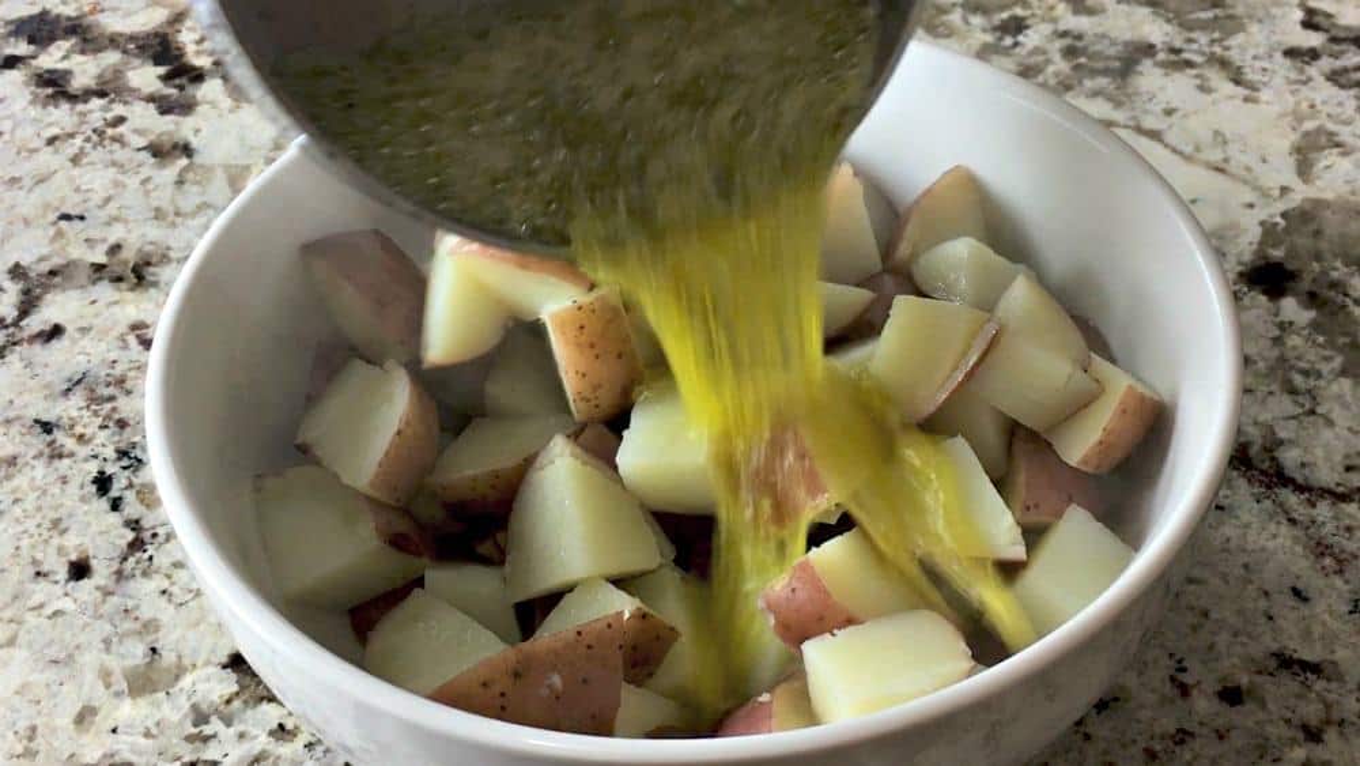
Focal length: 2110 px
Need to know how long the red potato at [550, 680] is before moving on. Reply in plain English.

It measures roughly 47 millimeters.

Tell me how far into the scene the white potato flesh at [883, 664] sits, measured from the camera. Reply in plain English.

That's 411 millimeters.

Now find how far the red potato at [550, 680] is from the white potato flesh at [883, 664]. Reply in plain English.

Roughly 67 millimeters in a straight line.

